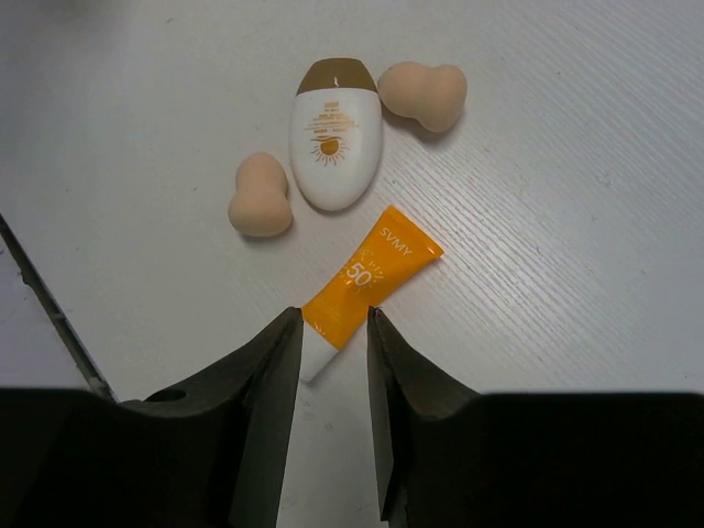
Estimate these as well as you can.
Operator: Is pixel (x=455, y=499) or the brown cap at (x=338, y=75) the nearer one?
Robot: That would be pixel (x=455, y=499).
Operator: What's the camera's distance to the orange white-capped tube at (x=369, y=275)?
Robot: About 25.3 cm from the camera.
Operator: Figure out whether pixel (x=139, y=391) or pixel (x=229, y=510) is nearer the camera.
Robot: Pixel (x=229, y=510) is closest.
